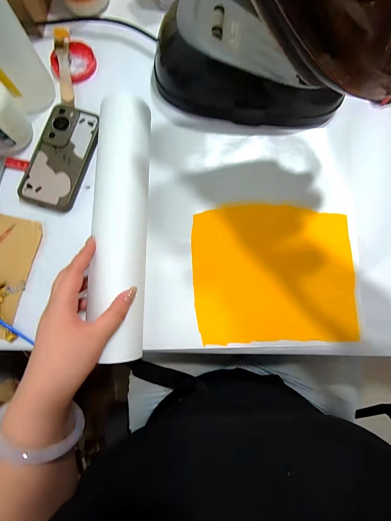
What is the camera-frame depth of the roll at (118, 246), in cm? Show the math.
Edge pixels: (123, 94), (113, 363)
Real span parallel to the image plane ≈ 34.9 cm
Apparent span = √((123 − 113)² + (363 − 94)²) = 269 px
Focal length ≈ 240 px
Distance = focal length × real span ÷ apparent span = 240 × 34.9 ÷ 269 = 31.1 cm
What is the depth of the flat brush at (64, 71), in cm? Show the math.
Edge pixels: (60, 27), (67, 105)
Real span parallel to the image plane ≈ 12.6 cm
Apparent span = √((67 − 60)² + (105 − 27)²) = 78 px
Distance = focal length × real span ÷ apparent span = 240 × 12.6 ÷ 78 = 38.8 cm
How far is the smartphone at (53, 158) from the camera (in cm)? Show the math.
Edge pixels: (80, 109), (42, 207)
Real span parallel to the image plane ≈ 16.0 cm
Apparent span = √((80 − 42)² + (207 − 109)²) = 105 px
Distance = focal length × real span ÷ apparent span = 240 × 16.0 ÷ 105 = 36.6 cm
